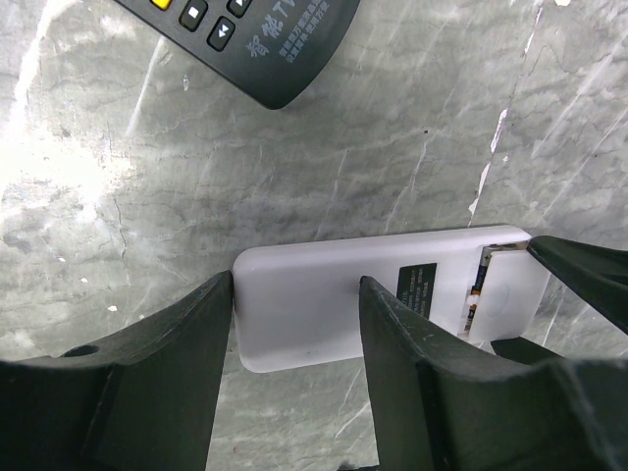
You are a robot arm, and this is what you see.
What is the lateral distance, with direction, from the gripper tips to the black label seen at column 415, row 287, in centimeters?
Right: 4.9 centimeters

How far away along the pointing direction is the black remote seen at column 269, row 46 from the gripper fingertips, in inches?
~0.9 inches

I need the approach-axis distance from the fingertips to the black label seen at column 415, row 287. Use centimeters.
~0.5 centimeters

